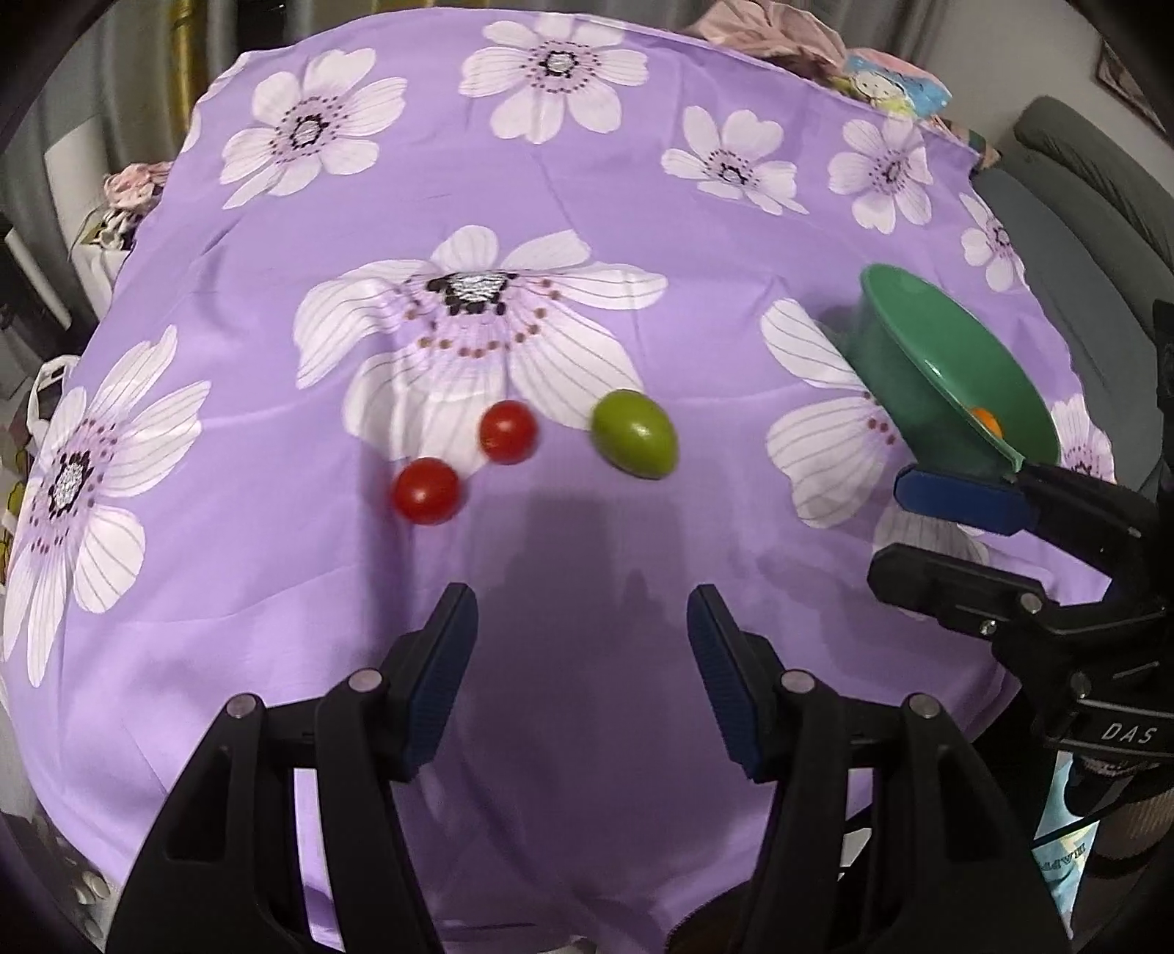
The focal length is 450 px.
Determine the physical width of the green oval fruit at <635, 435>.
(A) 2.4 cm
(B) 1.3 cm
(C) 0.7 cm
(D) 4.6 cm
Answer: D
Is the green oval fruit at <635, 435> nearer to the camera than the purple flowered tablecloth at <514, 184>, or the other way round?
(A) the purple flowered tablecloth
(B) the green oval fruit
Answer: B
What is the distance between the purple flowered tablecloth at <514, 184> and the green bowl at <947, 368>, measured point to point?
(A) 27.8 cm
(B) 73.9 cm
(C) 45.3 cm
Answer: C
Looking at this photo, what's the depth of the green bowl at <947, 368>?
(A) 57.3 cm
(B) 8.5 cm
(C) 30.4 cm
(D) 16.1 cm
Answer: C
